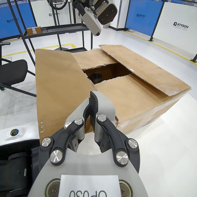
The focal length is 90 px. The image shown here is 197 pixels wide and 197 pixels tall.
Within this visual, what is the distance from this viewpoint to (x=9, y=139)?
1.588 feet

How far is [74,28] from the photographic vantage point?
1.052m

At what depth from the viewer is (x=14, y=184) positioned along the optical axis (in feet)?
1.281

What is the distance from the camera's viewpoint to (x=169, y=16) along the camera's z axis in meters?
2.179

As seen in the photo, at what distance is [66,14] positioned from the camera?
2988mm

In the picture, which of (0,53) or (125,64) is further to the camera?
(0,53)

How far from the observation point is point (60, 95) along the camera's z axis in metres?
0.170

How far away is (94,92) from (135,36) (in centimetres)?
393.8

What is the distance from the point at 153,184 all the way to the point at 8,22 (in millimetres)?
4524

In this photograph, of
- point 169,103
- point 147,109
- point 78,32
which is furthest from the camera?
point 78,32

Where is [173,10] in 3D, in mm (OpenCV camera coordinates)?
(1897, -2194, 2052)

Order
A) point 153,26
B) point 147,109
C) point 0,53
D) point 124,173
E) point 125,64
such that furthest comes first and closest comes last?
point 153,26 > point 0,53 > point 125,64 > point 147,109 > point 124,173

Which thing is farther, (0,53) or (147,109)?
(0,53)

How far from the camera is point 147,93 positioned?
21.3 cm

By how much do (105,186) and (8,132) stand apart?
76.8 centimetres

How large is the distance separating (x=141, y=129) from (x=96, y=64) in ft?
0.887

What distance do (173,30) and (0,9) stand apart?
4.908m

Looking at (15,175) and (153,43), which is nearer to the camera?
(15,175)

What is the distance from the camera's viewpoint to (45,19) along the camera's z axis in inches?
109.34

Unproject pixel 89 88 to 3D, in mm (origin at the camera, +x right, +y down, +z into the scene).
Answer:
(-26, -21, 202)

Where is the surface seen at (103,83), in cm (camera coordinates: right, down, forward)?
(0.7, -3.5, 23.3)

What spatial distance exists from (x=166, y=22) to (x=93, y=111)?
3.529 metres

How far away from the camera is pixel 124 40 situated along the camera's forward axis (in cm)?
282.6
